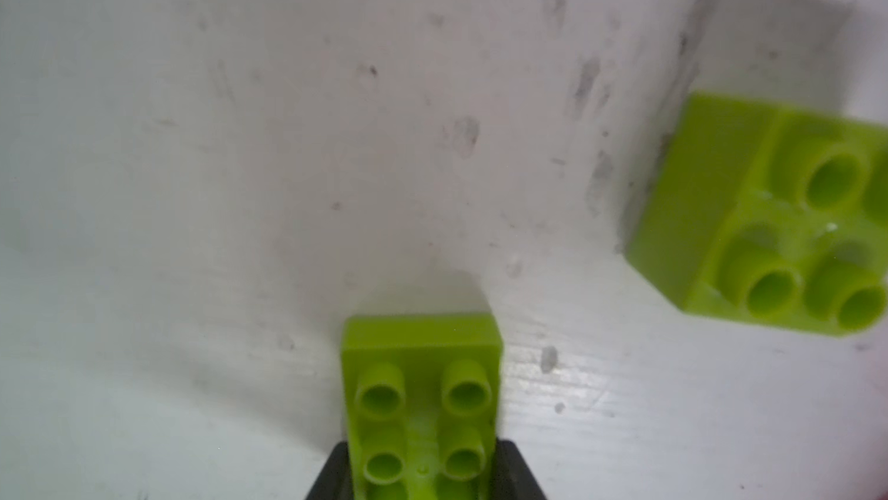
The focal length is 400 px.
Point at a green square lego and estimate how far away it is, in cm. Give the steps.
Pixel: (419, 364)
Endpoints: (349, 449), (494, 445)
Span in pixels = sqrt((494 - 349)^2 + (449 - 445)^2) = 145 px
Physical span ≈ 3.0 cm
Distance = focal length * physical span / span in pixels = 400 * 3.0 / 145 = 8.3 cm
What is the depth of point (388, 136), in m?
0.070
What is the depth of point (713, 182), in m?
0.063
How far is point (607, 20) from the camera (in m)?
0.065
